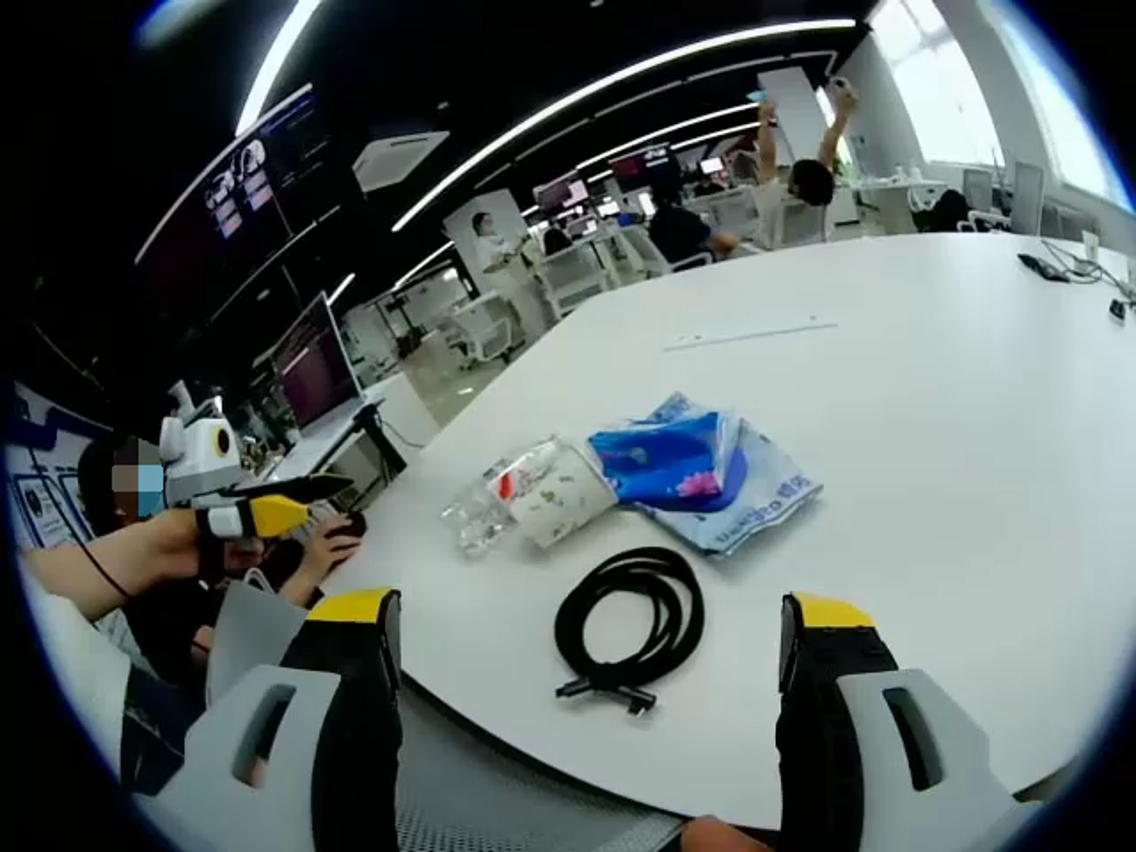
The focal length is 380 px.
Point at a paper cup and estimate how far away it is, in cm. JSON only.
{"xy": [570, 496], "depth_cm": 31.4}
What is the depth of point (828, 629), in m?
0.068
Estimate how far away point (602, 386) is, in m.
0.598
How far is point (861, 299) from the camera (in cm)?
46.9
